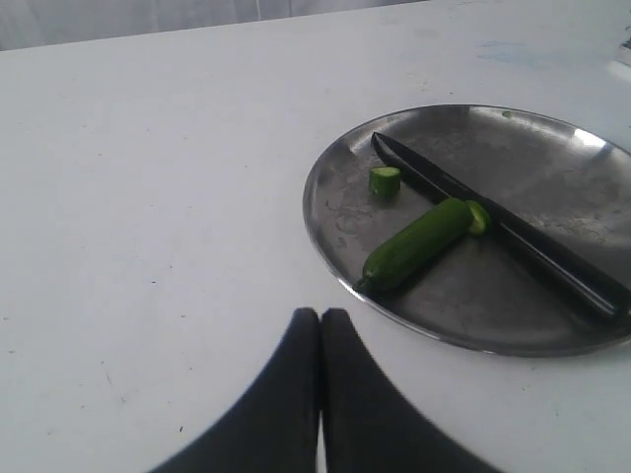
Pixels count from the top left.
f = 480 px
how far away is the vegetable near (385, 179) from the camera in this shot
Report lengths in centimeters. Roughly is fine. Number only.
37

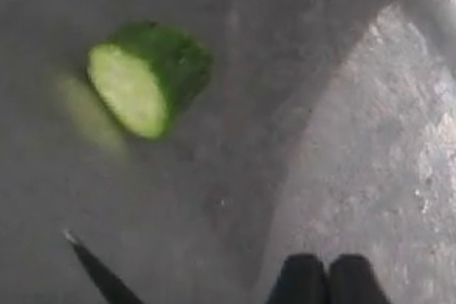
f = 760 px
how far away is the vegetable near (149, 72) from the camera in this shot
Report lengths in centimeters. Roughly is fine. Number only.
16

